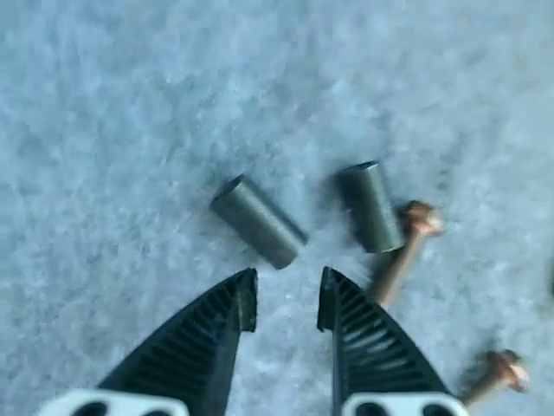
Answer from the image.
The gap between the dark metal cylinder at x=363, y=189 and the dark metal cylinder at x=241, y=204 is 0.9 inches.
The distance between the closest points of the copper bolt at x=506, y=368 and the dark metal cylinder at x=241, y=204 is 4.2 inches.
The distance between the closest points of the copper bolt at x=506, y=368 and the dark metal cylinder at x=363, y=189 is 3.1 inches.
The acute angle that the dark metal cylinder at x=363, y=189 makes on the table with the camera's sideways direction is 68°.
